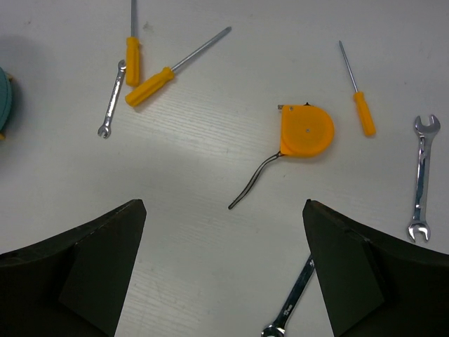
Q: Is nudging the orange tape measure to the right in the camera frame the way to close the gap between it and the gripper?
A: No
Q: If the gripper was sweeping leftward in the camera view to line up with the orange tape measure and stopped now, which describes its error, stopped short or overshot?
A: Overshot
